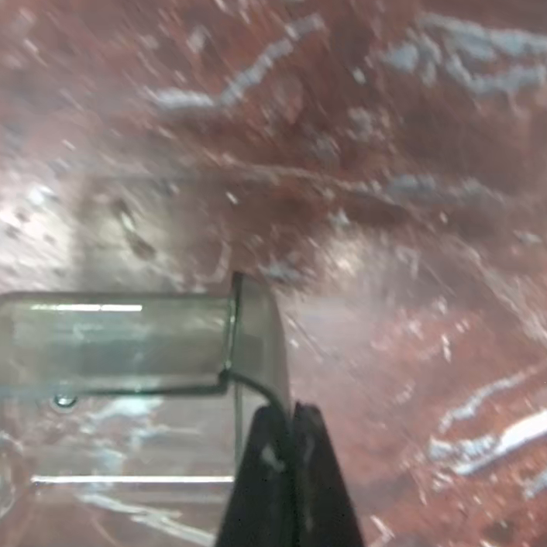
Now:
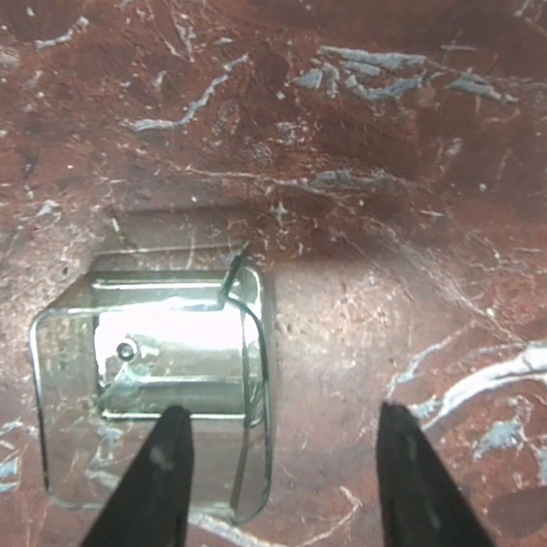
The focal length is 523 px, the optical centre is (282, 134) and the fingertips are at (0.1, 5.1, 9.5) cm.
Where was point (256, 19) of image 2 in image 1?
out of view
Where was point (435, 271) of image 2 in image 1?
[518, 302]
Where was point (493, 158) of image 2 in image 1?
out of view
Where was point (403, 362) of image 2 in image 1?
[462, 397]
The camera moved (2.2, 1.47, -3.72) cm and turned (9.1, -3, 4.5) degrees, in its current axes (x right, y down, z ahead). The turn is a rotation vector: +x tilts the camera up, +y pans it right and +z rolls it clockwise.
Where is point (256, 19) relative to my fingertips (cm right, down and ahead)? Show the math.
Match in image 1: out of view, so can't triangulate
Depth by eye: about 14.3 cm
Right of the camera: about -0.7 cm
Down from the camera: about -2.9 cm
Offset = (right, down, depth) - fingertips = (-0.7, -2.9, 14.3) - (0.1, 5.1, 9.5) = (-0.8, -8.0, 4.8) cm
Would the fingertips close on that exact spot? no
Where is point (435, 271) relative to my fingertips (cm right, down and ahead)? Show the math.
Match in image 1: (518, 302)
Lens distortion: small
Without the rotation = (518, 302) rotated by (-9.1, 3, -4.5) degrees = (586, 383)
Shift in x = 586 - 435 = 151 px
Pixels from centre = 586 - 282 = 304 px
Depth = (focal length * move right - pixels from centre * move ahead) / shift = (523 * 2.2 - 304 * (-3.72)) / 151 = (1150.6 - (-1130.88)) / 151 = 2281.48 / 151 = 15.1 cm
Right of the camera: about 4.4 cm
Down from the camera: about 3.7 cm
Offset = (right, down, depth) - fingertips = (4.4, 3.7, 15.1) - (0.1, 5.1, 9.5) = (4.3, -1.4, 5.6) cm
Would the fingertips close on that exact spot? no
